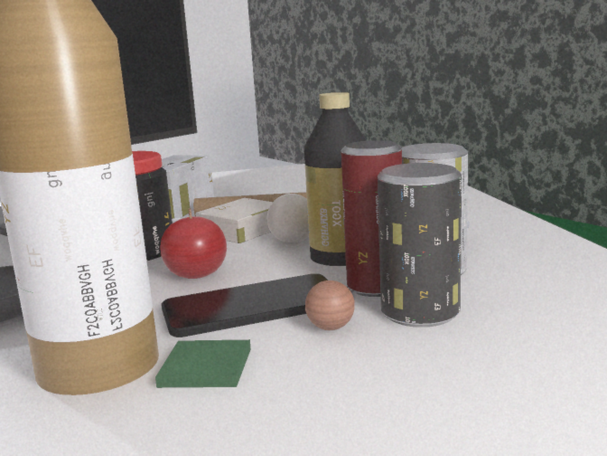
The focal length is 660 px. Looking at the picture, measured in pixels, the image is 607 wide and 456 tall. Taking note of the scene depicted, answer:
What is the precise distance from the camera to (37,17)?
39.4 cm

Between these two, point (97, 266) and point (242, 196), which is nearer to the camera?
point (97, 266)

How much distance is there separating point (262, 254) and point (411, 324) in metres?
0.248

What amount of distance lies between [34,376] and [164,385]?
0.341ft

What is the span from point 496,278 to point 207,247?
27.7 cm

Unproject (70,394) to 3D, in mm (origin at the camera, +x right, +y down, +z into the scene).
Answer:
(-159, 114, 454)

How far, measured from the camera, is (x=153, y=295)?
0.626 m

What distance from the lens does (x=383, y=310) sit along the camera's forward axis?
0.540 meters

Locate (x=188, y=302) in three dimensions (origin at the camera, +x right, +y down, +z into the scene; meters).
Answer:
(-0.101, 0.066, 0.581)

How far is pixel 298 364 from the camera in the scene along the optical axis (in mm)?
476

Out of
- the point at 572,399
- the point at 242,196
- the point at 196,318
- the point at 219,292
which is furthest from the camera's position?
the point at 242,196

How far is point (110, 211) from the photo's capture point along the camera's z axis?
43.4 centimetres

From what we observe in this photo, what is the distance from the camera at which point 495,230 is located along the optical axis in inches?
29.88

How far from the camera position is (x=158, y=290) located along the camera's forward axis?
0.636 meters

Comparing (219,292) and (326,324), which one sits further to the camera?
(219,292)

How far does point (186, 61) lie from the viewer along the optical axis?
109.2cm

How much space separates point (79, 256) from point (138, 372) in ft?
0.322
